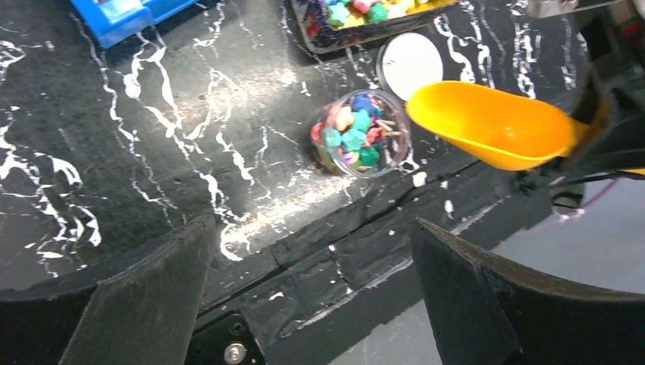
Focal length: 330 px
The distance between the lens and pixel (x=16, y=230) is 25.6 cm.
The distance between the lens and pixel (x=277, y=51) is 33.0 cm.
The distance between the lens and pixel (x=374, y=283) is 37.8 cm.
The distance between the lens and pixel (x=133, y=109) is 28.4 cm.
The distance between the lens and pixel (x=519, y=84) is 46.0 cm.
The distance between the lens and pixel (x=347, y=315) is 36.5 cm.
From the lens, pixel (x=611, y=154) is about 22.4 cm away.
